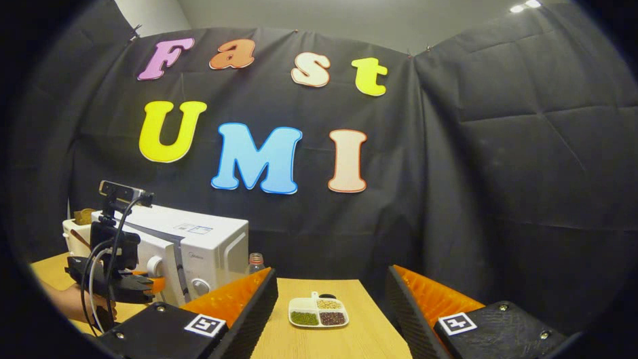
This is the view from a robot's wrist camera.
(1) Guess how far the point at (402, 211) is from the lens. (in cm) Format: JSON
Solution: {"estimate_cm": 84.1}
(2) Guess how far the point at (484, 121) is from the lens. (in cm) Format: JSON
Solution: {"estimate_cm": 55.0}
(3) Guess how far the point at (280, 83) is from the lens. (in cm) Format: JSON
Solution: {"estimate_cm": 90.2}
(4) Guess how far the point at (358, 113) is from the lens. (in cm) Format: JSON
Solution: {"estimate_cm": 93.0}
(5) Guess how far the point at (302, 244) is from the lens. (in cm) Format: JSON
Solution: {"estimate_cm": 84.2}
